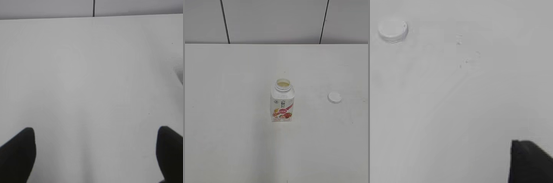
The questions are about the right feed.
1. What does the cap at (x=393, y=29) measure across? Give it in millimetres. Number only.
40
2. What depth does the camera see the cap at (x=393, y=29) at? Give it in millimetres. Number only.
489
